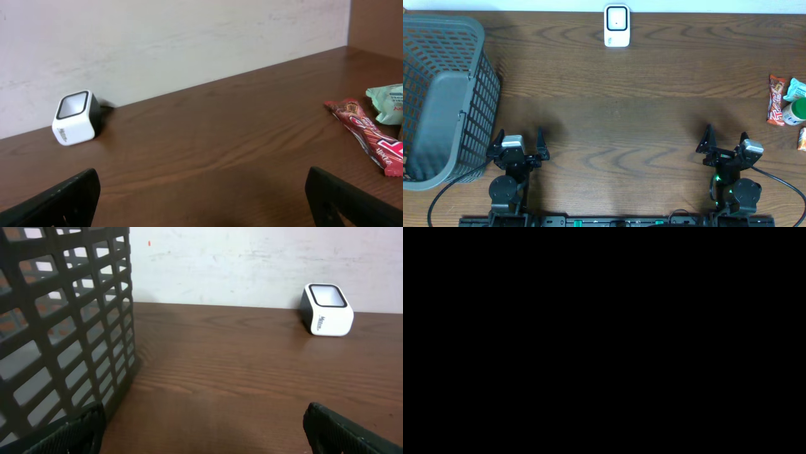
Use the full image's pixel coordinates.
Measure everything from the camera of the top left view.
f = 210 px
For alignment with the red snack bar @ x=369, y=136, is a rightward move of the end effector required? yes
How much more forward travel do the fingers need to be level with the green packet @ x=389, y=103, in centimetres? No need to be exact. 23
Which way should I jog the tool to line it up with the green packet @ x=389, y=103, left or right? right
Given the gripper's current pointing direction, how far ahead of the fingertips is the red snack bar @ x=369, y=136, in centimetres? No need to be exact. 18
